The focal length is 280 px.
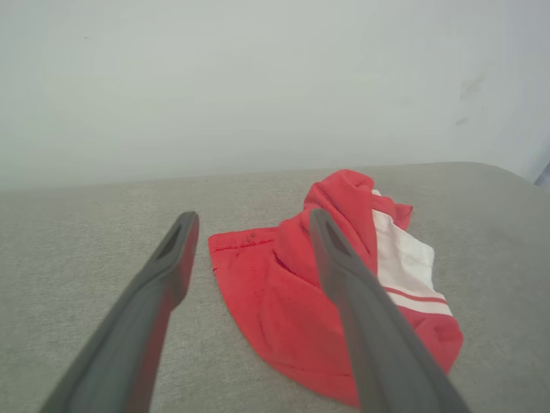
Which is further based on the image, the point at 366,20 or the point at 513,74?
the point at 513,74

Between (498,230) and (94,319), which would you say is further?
(498,230)

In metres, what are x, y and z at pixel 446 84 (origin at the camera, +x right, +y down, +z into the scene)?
(0.403, -0.288, 0.652)

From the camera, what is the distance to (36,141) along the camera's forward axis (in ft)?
1.619

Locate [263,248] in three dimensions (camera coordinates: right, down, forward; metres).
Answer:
(-0.012, 0.042, 0.287)

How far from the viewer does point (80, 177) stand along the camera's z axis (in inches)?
21.91

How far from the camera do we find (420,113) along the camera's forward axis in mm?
682

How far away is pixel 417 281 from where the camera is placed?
22.3cm

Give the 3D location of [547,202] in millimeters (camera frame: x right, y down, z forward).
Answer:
(476, -6, 483)

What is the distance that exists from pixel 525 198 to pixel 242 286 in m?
0.527

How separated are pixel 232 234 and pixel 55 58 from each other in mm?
435

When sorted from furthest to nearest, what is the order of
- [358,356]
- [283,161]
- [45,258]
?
[283,161] → [45,258] → [358,356]

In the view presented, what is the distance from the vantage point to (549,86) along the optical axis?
29.16 inches

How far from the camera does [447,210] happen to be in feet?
1.342

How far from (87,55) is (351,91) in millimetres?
502

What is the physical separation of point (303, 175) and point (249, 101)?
212 millimetres

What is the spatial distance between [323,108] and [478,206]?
1.133 feet

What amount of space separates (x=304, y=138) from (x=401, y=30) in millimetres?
286

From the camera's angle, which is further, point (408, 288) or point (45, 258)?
point (45, 258)

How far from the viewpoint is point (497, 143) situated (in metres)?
0.823

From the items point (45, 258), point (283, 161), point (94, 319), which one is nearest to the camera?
point (94, 319)

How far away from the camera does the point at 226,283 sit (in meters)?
0.249

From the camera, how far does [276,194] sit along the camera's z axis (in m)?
0.398
